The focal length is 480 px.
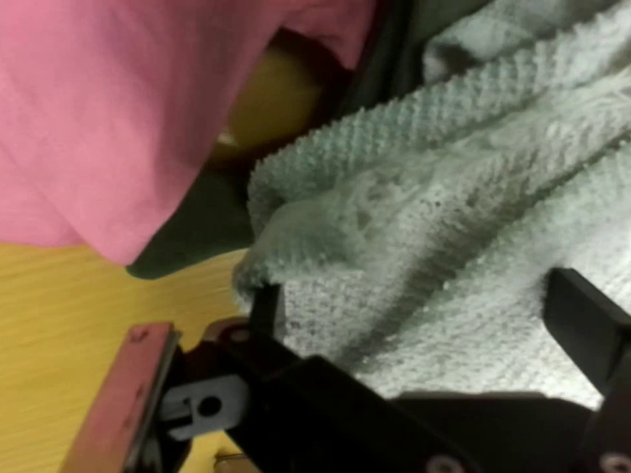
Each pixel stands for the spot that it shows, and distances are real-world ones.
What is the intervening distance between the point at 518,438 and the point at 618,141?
10.8 centimetres

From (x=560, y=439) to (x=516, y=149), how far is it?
0.306ft

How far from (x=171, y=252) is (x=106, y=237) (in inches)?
1.13

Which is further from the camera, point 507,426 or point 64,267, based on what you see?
point 64,267

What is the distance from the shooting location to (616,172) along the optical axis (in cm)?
14.6

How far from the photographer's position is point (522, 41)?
0.506 feet

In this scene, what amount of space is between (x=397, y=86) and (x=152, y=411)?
0.132m

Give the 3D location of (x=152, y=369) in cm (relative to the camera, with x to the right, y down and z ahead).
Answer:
(-3.4, 2.8, 10.1)

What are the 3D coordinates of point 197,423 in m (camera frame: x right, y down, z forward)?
(-0.025, 0.040, 0.105)

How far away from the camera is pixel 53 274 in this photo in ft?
0.749

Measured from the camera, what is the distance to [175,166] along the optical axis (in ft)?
0.574

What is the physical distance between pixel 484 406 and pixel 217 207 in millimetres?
145

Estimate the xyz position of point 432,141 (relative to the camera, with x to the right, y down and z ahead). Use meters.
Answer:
(0.039, -0.032, 0.159)

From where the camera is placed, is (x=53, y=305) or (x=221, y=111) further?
(x=53, y=305)

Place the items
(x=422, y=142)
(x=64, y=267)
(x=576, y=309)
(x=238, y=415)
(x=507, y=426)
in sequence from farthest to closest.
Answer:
(x=64, y=267)
(x=422, y=142)
(x=576, y=309)
(x=238, y=415)
(x=507, y=426)

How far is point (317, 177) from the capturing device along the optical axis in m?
0.169

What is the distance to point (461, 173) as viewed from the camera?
152 mm

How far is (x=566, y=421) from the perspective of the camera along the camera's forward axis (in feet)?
0.286

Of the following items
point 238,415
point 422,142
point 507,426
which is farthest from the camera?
point 422,142

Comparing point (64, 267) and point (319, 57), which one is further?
point (64, 267)

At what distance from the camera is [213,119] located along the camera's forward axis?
16.2 centimetres

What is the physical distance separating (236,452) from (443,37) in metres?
0.256

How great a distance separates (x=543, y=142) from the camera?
5.82 inches
